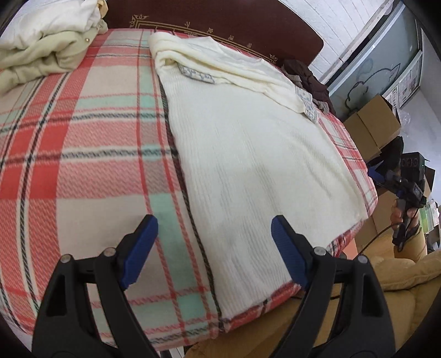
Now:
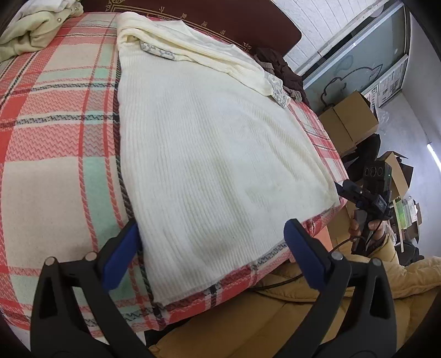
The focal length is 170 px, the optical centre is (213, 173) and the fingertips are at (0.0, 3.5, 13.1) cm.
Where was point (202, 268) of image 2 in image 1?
[260, 286]
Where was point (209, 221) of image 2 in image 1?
[265, 246]
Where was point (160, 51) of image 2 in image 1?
[200, 75]
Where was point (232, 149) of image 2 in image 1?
[277, 174]
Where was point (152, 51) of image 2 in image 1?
[193, 76]
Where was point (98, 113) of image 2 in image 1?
[155, 147]
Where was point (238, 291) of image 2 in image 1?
[282, 300]
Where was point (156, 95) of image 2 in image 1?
[207, 125]
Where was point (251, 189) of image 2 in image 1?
[294, 213]
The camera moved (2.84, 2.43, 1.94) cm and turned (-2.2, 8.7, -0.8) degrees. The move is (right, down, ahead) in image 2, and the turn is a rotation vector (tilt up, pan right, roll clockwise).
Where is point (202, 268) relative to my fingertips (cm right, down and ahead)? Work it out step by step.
Same point in image 1: (260, 286)
Lens distortion: too large to triangulate
Estimated depth ≈ 11.1 cm
Right of the camera ≈ -0.9 cm
Down from the camera ≈ 7.0 cm
Offset = (right, down, depth) - fingertips = (-0.9, 7.0, 11.1) - (0.0, 3.5, 13.1) = (-0.9, 3.5, -2.0) cm
Between the fingers? no
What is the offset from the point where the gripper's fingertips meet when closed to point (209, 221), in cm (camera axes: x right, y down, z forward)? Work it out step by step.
Same point in image 1: (265, 246)
Lens distortion: too large to triangulate
Estimated depth ≈ 13.0 cm
Right of the camera = (x - centre x) × depth / focal length = (209 - 213) × 13.0 / 170 = -0.3 cm
Down from the camera = (y - centre y) × depth / focal length = (221 - 173) × 13.0 / 170 = 3.7 cm
Offset = (right, down, depth) - fingertips = (-0.3, 3.7, 13.0) - (0.0, 3.5, 13.1) = (-0.3, 0.2, -0.1) cm
Between the fingers? yes
